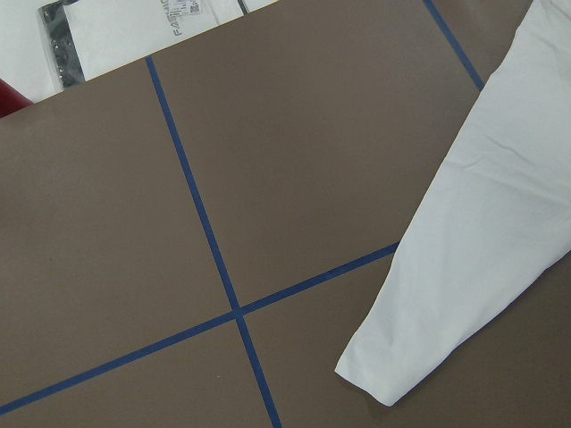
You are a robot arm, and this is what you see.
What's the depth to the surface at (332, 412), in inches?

Approximately 18.3 in.

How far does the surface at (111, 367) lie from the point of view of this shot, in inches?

Approximately 19.9 in.

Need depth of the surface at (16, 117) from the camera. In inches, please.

Approximately 24.3 in.

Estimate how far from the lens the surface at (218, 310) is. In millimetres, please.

Approximately 508 mm.

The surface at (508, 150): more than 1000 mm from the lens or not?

No.

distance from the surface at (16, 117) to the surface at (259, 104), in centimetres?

Approximately 36.7 cm.

